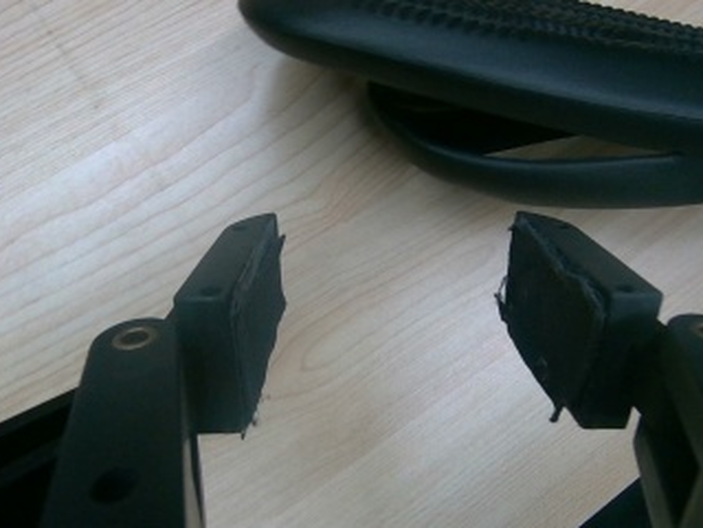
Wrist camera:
the armrest at column 578, row 75 camera distance - 15 centimeters
camera depth of the surface at column 583, row 361 - 8 centimeters
the armrest at column 578, row 75 → the surface at column 504, row 269 length - 10 centimeters
farther object (the surface at column 181, row 333 | the surface at column 567, row 174) - the surface at column 567, row 174
the surface at column 519, row 287 depth - 11 centimeters
distance from camera to the surface at column 253, row 469 - 20 centimeters
